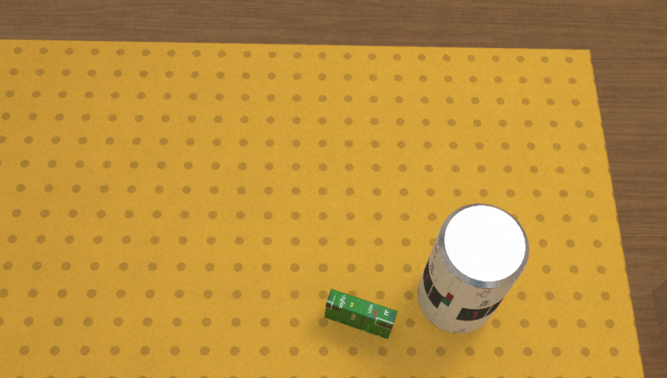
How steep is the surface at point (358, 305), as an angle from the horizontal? 0 degrees
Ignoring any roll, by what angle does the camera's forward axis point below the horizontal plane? 64 degrees
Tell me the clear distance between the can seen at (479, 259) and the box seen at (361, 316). 2.7 centimeters
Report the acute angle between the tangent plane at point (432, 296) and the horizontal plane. 90 degrees
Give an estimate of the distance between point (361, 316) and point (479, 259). 11.7 centimeters
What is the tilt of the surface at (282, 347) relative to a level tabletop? 0 degrees
